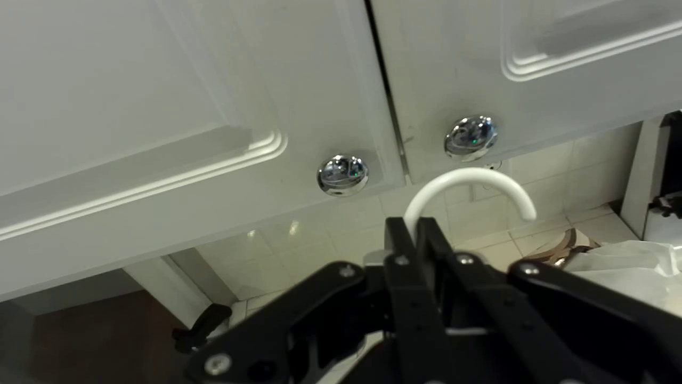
How far is the spot at pixel (54, 150) from where the picture was taken (millimetres)?

The depth is 219 millimeters.

How far is the hook at (469, 175) from me, looking through this camera (millimetres)?

About 170 millimeters.

Range to the spot at pixel (521, 349) (millimetres)?

Somewhere near 80 millimeters.

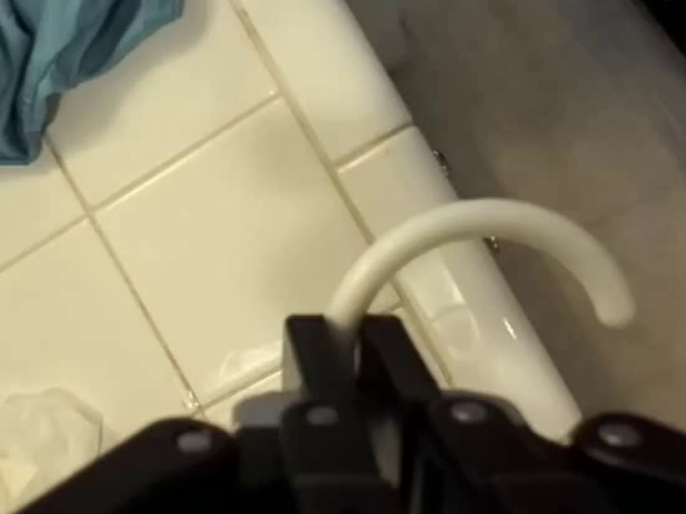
How far is the hook at (491, 217) from where the picture was taken (millimetres)?

The depth is 178 millimeters.

How far is the spot at pixel (320, 210) from me, looking through this camera (millimetres)?

About 430 millimeters.

Range to the spot at pixel (621, 357) (millimetres)?

Somewhere near 1350 millimeters.

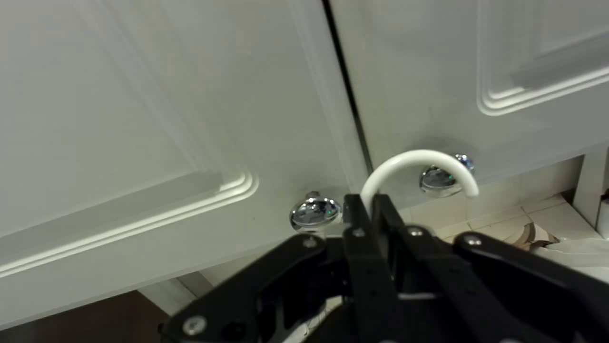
How far is the round chrome knob at (435, 180) from where the picture was taken (millimetres)?

The depth is 198 millimeters.

How far is the spot at pixel (230, 252) from me, looking through this camera (millimetres)?

About 238 millimeters.

Range to the spot at pixel (104, 281) (millimetres)?

Somewhere near 243 millimeters.

